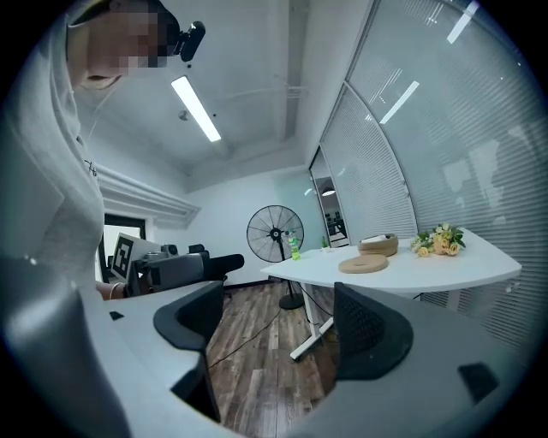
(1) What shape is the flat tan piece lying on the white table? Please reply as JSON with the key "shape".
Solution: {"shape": "round"}
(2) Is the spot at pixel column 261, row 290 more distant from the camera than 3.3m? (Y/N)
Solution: N
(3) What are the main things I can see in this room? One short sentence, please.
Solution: There is a person wearing a head-mounted device, a black fan, a white table, yellow flowers, a green bottle, and a round tan container with a flat tan piece beside it.
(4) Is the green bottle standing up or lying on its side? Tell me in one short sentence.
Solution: The green bottle is standing upright.
